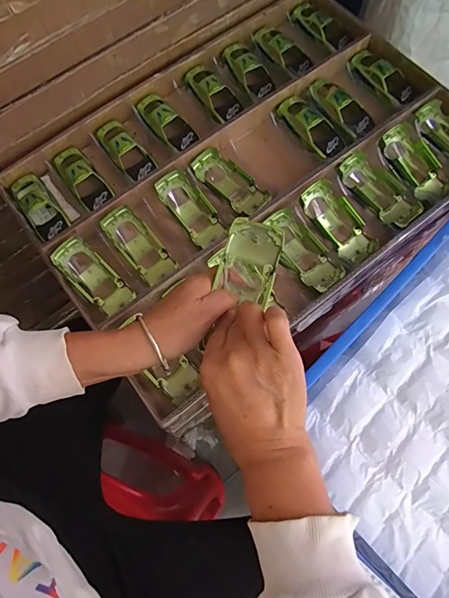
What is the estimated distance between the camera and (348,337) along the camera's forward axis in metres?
0.485

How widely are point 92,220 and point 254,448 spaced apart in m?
0.411

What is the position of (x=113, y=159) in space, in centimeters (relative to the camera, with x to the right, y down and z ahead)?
(-17.4, -22.0, 60.7)

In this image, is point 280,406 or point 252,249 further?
point 252,249

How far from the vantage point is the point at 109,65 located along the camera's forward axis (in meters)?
0.584

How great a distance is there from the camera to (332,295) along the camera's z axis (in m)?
0.523

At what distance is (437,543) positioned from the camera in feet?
1.462

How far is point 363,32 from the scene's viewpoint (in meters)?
0.676

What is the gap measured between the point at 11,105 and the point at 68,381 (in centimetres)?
42.8

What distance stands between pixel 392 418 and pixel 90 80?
0.639 meters

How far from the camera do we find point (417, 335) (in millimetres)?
526

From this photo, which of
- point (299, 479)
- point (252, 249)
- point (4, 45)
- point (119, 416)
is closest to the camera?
point (299, 479)

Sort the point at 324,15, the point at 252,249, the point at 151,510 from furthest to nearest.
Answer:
1. the point at 324,15
2. the point at 151,510
3. the point at 252,249

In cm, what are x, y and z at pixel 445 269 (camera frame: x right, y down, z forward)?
(31.7, -4.3, 55.5)

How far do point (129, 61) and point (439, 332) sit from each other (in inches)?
24.01

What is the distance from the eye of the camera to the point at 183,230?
0.588 meters

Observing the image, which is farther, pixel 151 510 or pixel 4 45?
pixel 151 510

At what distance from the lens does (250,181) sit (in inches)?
23.04

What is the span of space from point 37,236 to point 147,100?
0.946 feet

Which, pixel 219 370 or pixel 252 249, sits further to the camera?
pixel 252 249

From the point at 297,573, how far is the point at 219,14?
30.14 inches

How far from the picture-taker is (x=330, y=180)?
57.1 cm

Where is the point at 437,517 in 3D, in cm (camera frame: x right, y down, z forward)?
(25.1, 25.8, 45.5)
